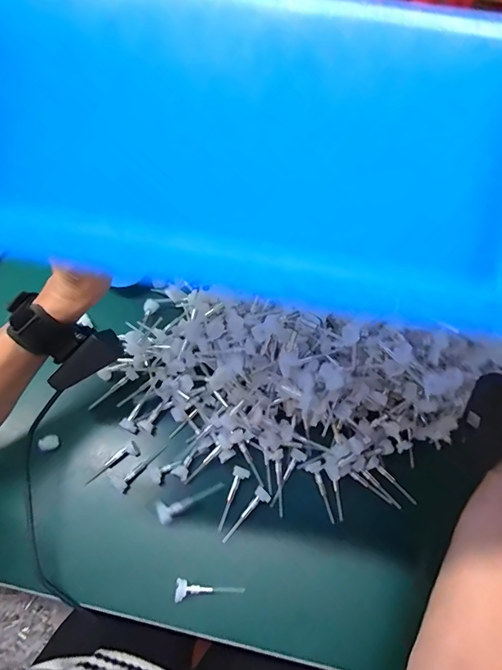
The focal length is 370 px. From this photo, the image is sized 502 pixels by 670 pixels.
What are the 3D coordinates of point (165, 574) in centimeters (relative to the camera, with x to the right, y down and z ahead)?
(-8.5, 23.8, 37.1)

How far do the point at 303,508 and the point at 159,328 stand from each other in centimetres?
27.2

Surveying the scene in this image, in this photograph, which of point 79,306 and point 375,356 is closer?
point 79,306

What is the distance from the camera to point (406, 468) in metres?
0.430

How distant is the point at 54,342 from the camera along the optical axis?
0.332 meters

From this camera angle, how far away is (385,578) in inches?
14.59

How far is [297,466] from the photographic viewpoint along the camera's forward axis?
415mm

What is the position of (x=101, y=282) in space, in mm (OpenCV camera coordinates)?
(-124, -44, 309)

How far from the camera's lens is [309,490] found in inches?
16.54

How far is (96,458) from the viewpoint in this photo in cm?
41.4

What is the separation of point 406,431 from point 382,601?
6.80 inches

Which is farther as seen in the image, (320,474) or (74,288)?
(320,474)

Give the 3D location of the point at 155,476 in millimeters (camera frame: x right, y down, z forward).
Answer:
(-103, 154, 405)

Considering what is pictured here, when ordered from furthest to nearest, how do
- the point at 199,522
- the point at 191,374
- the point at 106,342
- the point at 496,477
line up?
the point at 191,374 > the point at 199,522 > the point at 106,342 > the point at 496,477

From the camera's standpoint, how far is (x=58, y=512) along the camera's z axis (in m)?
0.391

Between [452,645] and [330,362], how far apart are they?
232 mm

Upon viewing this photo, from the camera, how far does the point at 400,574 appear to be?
370 mm

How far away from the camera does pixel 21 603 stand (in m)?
0.759

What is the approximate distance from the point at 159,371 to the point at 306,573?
270 millimetres

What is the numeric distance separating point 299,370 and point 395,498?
17.9cm

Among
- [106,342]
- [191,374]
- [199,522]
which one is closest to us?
[106,342]

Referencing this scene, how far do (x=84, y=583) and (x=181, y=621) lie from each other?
10.1 centimetres

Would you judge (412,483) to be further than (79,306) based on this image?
Yes
